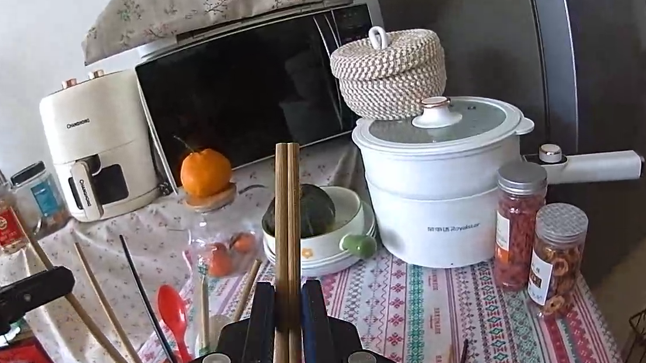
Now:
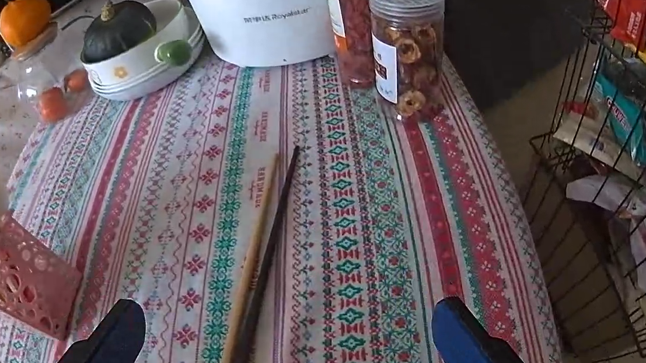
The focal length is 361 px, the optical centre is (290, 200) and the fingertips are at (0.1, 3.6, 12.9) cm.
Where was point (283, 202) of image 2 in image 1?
out of view
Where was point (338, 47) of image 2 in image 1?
[498, 257]
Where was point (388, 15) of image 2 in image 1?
[550, 240]
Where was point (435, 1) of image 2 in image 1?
[582, 228]
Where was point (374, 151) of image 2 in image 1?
[525, 344]
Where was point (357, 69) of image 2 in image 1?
[512, 276]
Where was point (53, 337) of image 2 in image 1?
out of view
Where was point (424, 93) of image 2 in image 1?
[564, 297]
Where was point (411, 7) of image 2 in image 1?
[568, 236]
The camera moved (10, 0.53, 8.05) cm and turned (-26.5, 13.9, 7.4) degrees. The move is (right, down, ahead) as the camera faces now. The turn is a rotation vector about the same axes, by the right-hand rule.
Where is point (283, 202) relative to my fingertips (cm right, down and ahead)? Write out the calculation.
Same point in image 1: out of view, so can't triangulate
Estimated depth: about 28.1 cm
Right of the camera = (x - centre x) * depth / focal length = (283 - 290) * 28.1 / 361 = -0.5 cm
Down from the camera = (y - centre y) * depth / focal length = (202 - 200) * 28.1 / 361 = 0.2 cm
Offset = (right, down, depth) - fingertips = (-0.5, 0.2, 28.1) - (0.1, 3.6, 12.9) = (-0.6, -3.4, 15.2) cm
Between the fingers? no
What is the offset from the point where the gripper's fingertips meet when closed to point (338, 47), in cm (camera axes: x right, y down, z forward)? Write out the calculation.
Same point in image 1: (498, 257)
Lens distortion: too large to triangulate
Estimated depth: about 31.7 cm
Right of the camera: about 4.5 cm
Down from the camera: about -14.5 cm
Offset = (right, down, depth) - fingertips = (4.5, -14.5, 31.7) - (0.1, 3.6, 12.9) = (4.4, -18.1, 18.8) cm
Between the fingers? no
